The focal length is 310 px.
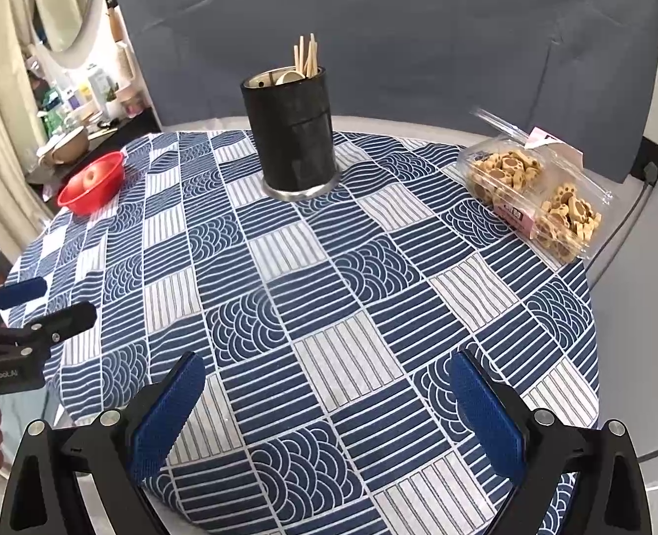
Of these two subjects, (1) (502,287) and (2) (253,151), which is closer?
(1) (502,287)

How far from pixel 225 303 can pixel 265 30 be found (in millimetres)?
513

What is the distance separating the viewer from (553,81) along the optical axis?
0.326 meters

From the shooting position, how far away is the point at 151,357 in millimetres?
269

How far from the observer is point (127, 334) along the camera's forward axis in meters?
0.290

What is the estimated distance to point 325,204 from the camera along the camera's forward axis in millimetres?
388

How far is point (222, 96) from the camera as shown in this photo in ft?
1.987

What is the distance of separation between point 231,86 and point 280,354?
1.983 feet

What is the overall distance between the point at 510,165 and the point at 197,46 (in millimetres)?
671

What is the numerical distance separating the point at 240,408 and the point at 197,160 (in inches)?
18.82

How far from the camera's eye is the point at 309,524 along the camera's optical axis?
6.59 inches

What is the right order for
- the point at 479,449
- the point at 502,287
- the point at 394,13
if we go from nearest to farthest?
1. the point at 479,449
2. the point at 502,287
3. the point at 394,13

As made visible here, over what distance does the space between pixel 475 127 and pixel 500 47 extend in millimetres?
164

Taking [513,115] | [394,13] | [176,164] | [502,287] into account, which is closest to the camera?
[502,287]

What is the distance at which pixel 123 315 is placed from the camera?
0.307m

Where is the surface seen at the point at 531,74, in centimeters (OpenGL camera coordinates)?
(33.2, 31.4, -33.8)

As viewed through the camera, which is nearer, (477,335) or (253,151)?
(477,335)

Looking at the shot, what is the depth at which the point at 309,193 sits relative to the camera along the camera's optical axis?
40.0cm

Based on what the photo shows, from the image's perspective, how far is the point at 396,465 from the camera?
0.634 ft

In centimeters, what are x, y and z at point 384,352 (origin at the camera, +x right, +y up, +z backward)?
(4.8, -7.4, -25.6)

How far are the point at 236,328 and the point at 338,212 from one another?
0.187m

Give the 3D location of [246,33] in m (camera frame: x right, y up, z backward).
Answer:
(-0.161, 0.467, -0.459)

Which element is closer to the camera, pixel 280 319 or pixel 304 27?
pixel 280 319
